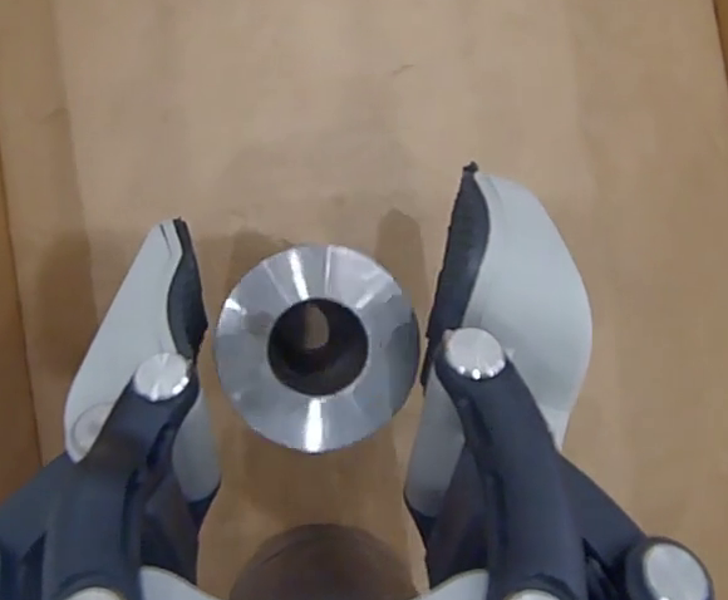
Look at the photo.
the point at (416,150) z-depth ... 156 mm
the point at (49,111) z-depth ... 146 mm
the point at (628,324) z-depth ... 166 mm
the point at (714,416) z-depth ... 170 mm
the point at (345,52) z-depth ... 152 mm
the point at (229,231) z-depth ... 154 mm
